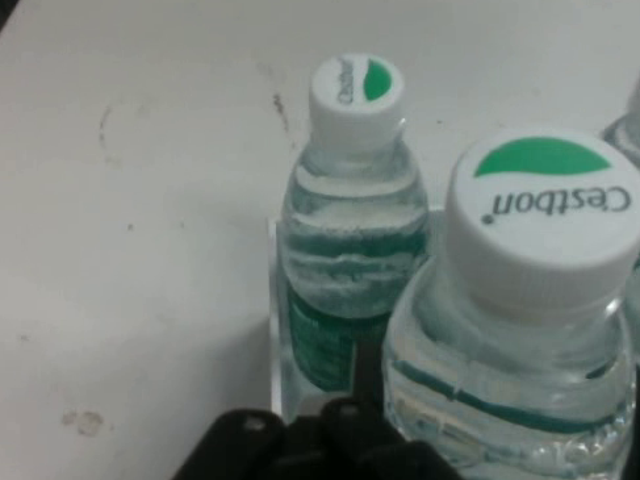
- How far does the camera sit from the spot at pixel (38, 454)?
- 39.2 cm
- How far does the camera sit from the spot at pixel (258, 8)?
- 63.2 cm
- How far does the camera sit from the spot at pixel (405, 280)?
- 31.1 cm
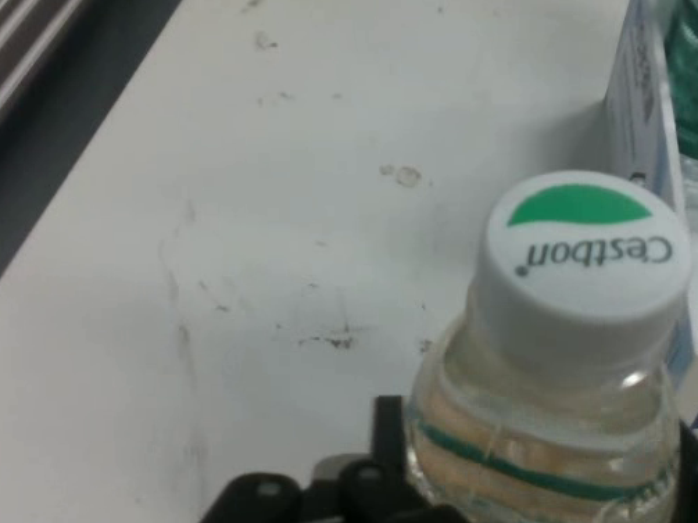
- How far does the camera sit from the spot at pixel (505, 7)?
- 47.7 cm
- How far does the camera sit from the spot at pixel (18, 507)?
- 31.3 cm
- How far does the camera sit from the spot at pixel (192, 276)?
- 37.3 cm
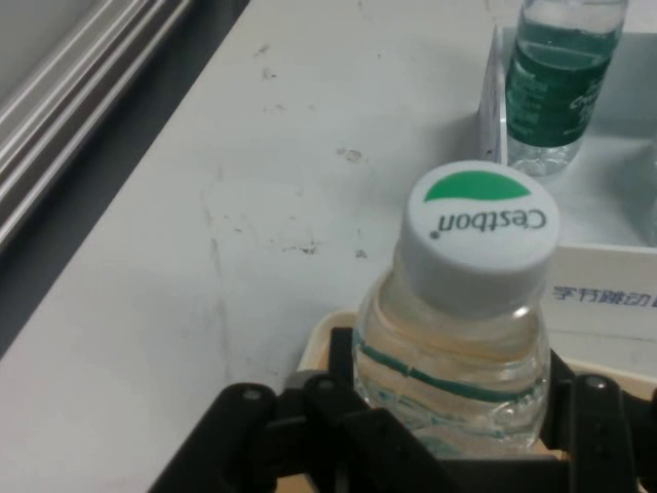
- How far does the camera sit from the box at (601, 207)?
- 43.6 cm
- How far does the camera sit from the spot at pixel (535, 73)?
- 38.7 cm
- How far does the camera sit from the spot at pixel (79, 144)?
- 63.2 cm
